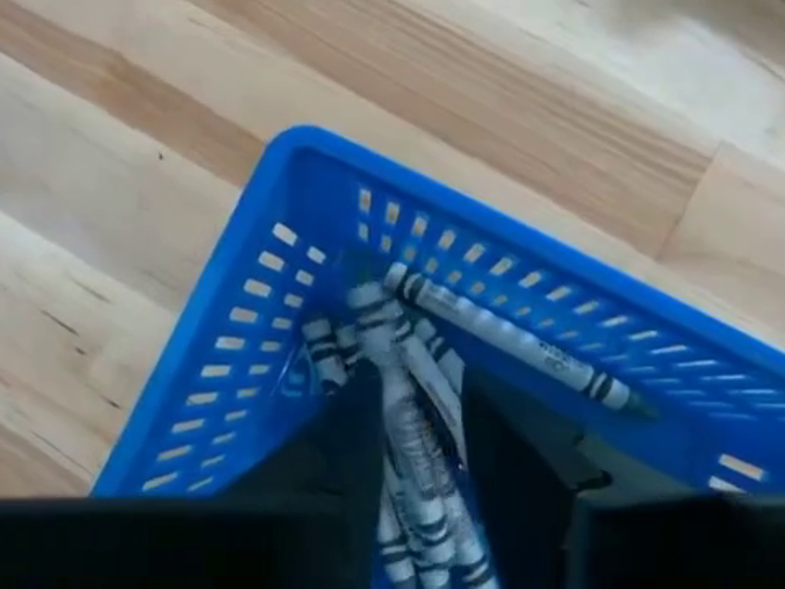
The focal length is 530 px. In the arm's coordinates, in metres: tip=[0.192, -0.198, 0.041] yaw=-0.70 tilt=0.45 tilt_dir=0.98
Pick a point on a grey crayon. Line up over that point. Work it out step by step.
Grey crayon: at (409, 408)
Where the gripper would land: (424, 372)
Error right in the image ~ -0.004 m
Error up in the image ~ -0.010 m
Image right, in the arm's axes = (cos(yaw), sin(yaw)) = (cos(-0.70), sin(-0.70)) = (0.765, -0.644)
Image up, in the arm's axes = (-sin(yaw), cos(yaw)) = (0.644, 0.765)
Move = error right * image right + error up * image up = -0.004 * (0.765, -0.644) + (-0.010) * (0.644, 0.765) = (-0.010, -0.005) m
Goal = tip + move = (0.192, -0.198) + (-0.010, -0.005) = (0.182, -0.203) m
Distance to move = sqrt((-0.010)**2 + (-0.005)**2) = 0.011 m
Lined up before the move (within 0.02 m)? 0.011 < 0.02, so yes
